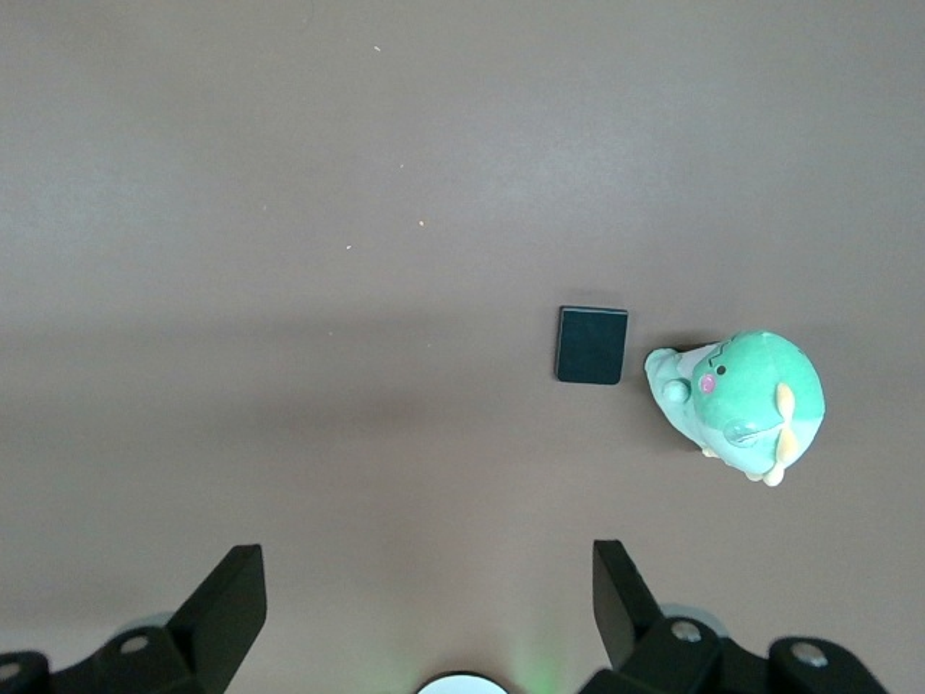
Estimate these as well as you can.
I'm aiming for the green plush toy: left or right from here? Right.
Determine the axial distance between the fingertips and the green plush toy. Roughly 29.0 cm ahead of the tips.
